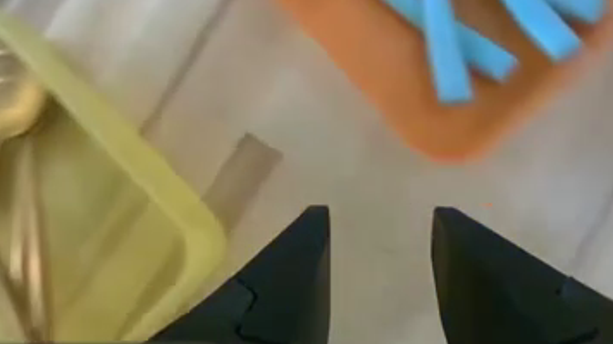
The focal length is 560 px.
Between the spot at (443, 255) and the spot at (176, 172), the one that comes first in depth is the spot at (443, 255).
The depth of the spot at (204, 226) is 27 centimetres.
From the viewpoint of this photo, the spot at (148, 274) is 29 centimetres away.
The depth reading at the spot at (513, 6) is 24 centimetres.
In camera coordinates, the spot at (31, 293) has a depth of 29 centimetres.
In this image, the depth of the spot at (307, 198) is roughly 28 centimetres.
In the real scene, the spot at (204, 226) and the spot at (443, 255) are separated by 19 centimetres, point to point.
